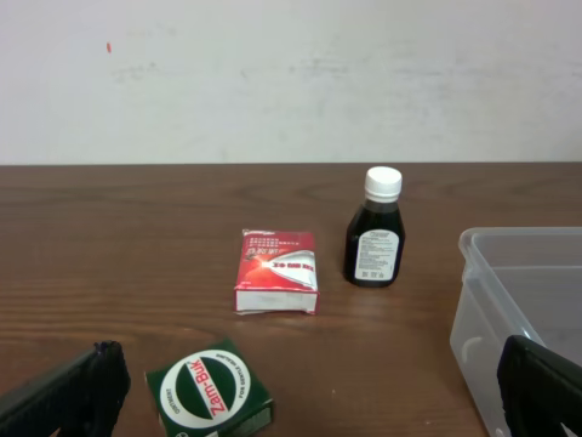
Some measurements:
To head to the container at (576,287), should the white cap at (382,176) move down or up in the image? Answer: down
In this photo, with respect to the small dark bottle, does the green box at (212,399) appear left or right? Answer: left
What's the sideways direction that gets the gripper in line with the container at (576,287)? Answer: right
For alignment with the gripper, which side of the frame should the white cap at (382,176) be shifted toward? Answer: left
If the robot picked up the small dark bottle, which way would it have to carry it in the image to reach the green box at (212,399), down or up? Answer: down
